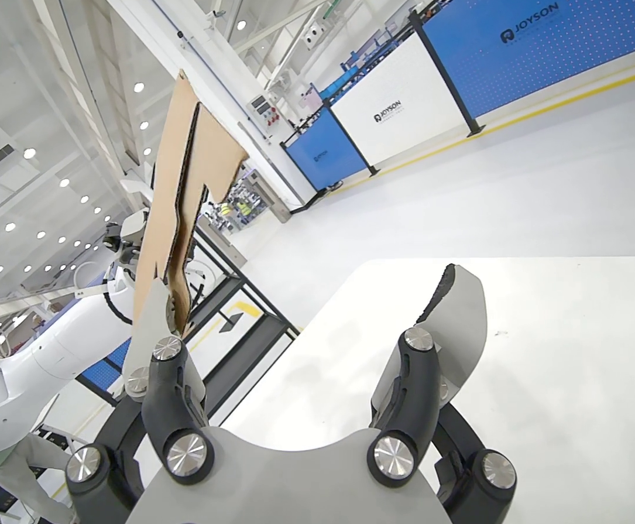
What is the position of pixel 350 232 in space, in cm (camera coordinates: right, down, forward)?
(27.3, -26.3, 286.3)

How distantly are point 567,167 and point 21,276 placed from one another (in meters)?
7.420

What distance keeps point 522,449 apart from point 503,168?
2.098 metres

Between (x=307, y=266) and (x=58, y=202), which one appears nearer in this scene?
(x=307, y=266)

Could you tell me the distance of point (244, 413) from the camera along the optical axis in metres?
0.559

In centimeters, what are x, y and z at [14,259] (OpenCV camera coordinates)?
(-543.8, -5.1, 450.3)

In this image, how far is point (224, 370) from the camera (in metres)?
1.432

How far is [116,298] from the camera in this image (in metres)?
0.320

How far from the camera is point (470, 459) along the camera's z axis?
0.074 m

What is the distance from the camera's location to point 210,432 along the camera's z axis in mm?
64

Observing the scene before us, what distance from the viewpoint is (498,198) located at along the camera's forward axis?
5.604ft

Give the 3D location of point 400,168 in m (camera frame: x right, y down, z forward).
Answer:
(0.897, -1.043, 3.282)

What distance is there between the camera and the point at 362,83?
3095 millimetres

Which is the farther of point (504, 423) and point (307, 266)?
point (307, 266)

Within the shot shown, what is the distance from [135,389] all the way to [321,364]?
472 millimetres

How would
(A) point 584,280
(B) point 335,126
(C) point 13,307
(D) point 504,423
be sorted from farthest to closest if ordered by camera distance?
(C) point 13,307 → (B) point 335,126 → (A) point 584,280 → (D) point 504,423

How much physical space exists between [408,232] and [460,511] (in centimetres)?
217.5

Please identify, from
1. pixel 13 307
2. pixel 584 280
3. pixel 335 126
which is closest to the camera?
pixel 584 280

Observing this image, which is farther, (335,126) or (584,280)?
(335,126)

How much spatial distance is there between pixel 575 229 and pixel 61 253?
7075 millimetres

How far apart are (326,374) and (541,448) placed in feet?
1.036

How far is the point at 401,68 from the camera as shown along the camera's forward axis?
2711mm

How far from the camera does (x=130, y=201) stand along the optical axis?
5322 mm
